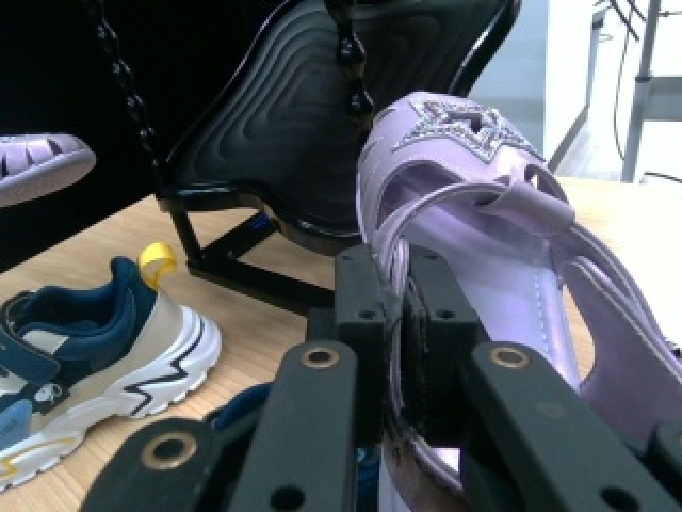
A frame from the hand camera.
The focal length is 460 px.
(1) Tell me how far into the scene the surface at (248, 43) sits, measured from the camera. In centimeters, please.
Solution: 149.2 centimeters
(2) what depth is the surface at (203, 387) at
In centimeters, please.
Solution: 35.1 centimeters
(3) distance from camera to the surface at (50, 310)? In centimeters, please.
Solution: 33.6 centimeters
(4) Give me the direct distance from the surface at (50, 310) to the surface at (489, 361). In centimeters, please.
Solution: 35.5 centimeters
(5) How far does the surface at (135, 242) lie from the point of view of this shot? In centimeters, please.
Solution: 58.4 centimeters
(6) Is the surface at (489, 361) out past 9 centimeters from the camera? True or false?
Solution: False
